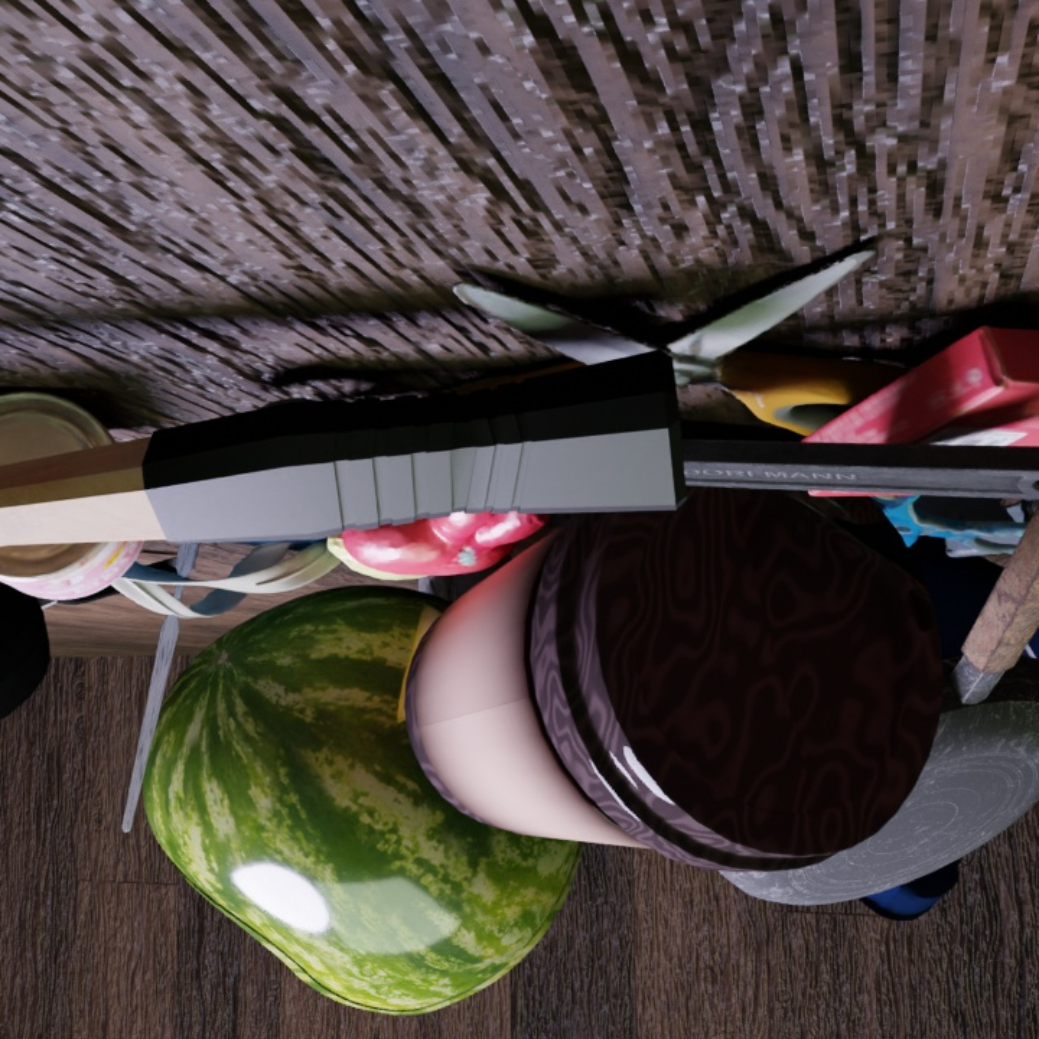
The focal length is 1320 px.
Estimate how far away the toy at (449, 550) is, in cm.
64.1
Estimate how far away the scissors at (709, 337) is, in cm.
42.2
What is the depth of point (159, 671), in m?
0.75
